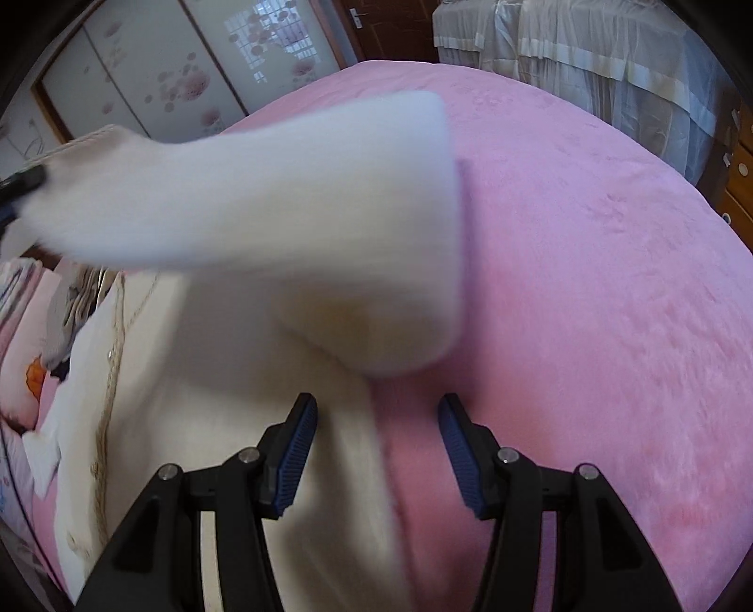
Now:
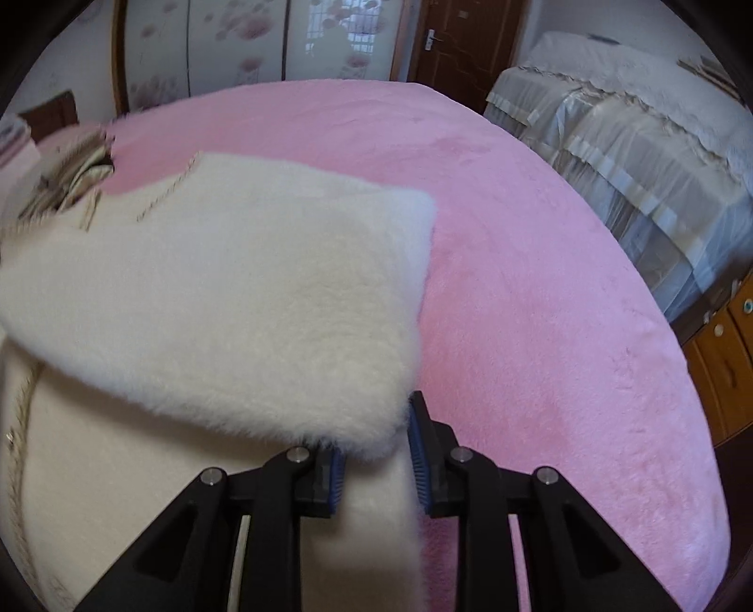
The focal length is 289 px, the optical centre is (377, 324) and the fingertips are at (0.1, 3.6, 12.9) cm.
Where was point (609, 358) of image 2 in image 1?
[584, 209]
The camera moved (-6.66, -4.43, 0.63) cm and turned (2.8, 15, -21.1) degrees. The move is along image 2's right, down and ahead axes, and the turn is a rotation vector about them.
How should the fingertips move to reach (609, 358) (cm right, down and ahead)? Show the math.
In image 1: (584, 209)
Lens distortion: too large to triangulate
Depth by eye ≈ 15.7 cm
Right of the camera ≈ 16.8 cm
Down from the camera ≈ 2.5 cm
From the fingertips = (right, down, depth) - fingertips = (16.8, 2.5, 15.7) - (0.1, 3.6, 12.9) = (16.7, -1.1, 2.8) cm
Would closing now pinch that exact spot? no
